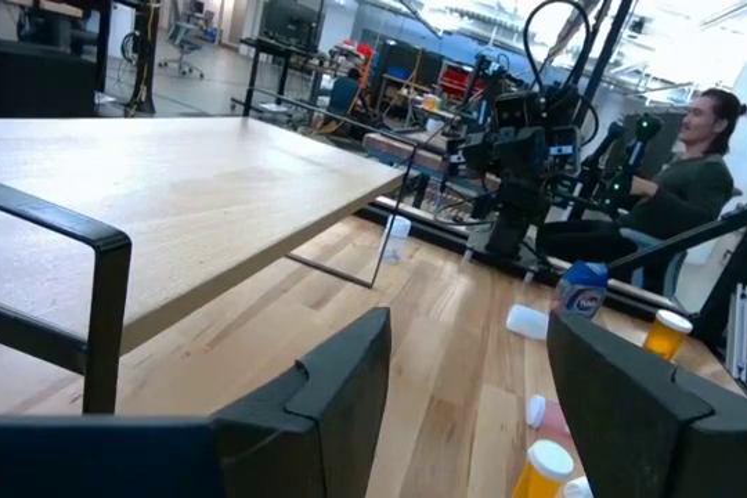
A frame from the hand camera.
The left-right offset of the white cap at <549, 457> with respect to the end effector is 2 inches right.
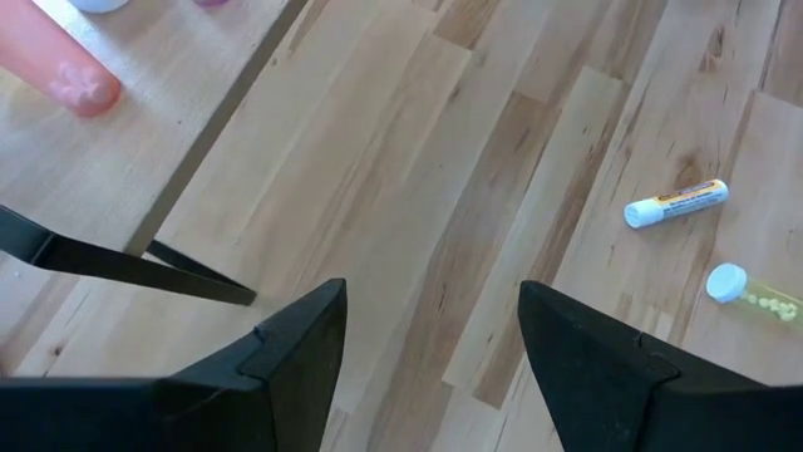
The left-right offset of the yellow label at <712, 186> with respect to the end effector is 8 inches right.
